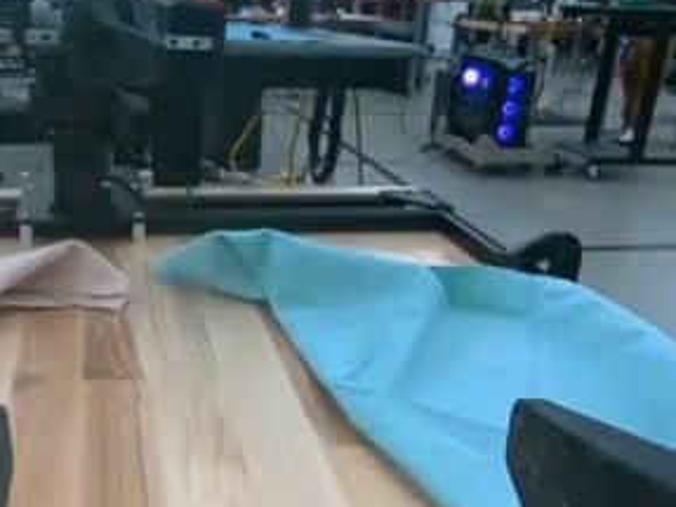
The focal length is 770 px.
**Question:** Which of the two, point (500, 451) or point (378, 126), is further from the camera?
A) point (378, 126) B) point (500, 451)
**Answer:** A

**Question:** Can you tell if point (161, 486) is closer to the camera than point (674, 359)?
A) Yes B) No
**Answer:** A

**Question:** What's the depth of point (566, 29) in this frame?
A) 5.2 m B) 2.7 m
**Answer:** A

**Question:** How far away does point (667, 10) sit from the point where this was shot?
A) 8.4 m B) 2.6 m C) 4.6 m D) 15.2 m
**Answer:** C

